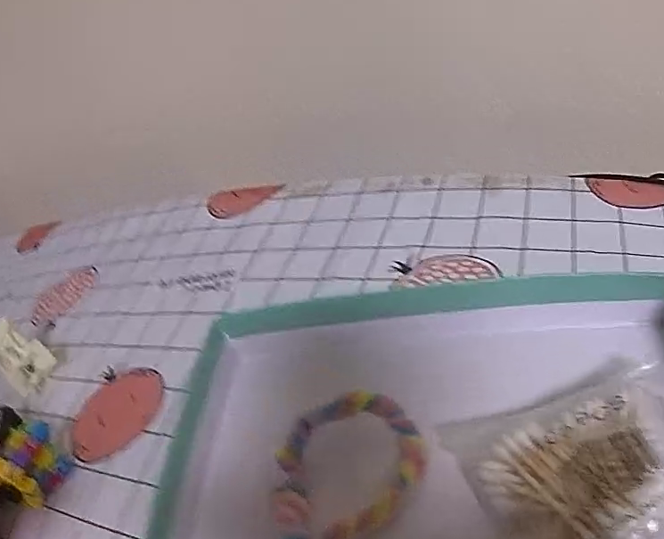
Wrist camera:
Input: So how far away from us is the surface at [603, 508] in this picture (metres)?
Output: 0.138 m
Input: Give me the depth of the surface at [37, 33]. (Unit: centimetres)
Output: 48.7 cm
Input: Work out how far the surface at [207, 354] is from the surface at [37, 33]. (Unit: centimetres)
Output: 45.6 cm
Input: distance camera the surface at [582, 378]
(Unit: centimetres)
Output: 22.0 cm
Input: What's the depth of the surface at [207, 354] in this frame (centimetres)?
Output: 26.7 cm
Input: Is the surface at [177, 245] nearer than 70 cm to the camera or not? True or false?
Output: true
